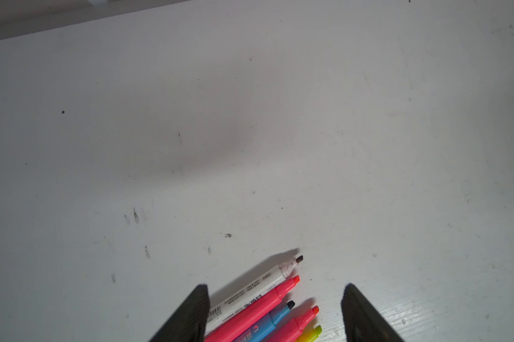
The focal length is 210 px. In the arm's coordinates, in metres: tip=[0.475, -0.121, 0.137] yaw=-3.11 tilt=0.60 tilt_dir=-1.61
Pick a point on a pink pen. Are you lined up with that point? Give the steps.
Pink pen: pixel (284, 337)
Spot straight below the gripper: (266, 245)
Gap right in the picture ≈ 0.016 m
Gap up in the picture ≈ -0.080 m
Picture right, in the arm's axes = (cos(yaw), sin(yaw)) = (cos(-3.11), sin(-3.11)) = (-1.000, -0.032)
Picture up, in the arm's axes = (-sin(yaw), cos(yaw)) = (0.032, -1.000)
Move = gap right × picture right + gap up × picture up = 0.016 × (-1.000, -0.032) + (-0.080) × (0.032, -1.000) = (-0.019, 0.079) m
New position = tip + move = (0.475, -0.121) + (-0.019, 0.079) = (0.456, -0.042) m
Length of the move = √((-0.019)² + 0.079²) = 0.081 m
Lined up (within 0.02 m)? 0.081 ≥ 0.02, so no
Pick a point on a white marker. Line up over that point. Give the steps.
White marker: pixel (241, 299)
Spot straight below the gripper: (266, 245)
Gap right in the picture ≈ -0.024 m
Gap up in the picture ≈ -0.044 m
Picture right, in the arm's axes = (cos(yaw), sin(yaw)) = (cos(-3.11), sin(-3.11)) = (-1.000, -0.032)
Picture up, in the arm's axes = (-sin(yaw), cos(yaw)) = (0.032, -1.000)
Move = gap right × picture right + gap up × picture up = -0.024 × (-1.000, -0.032) + (-0.044) × (0.032, -1.000) = (0.023, 0.045) m
New position = tip + move = (0.475, -0.121) + (0.023, 0.045) = (0.498, -0.076) m
Length of the move = √(0.023² + 0.045²) = 0.051 m
Lined up to begin with (within 0.02 m)? 0.051 ≥ 0.02, so no
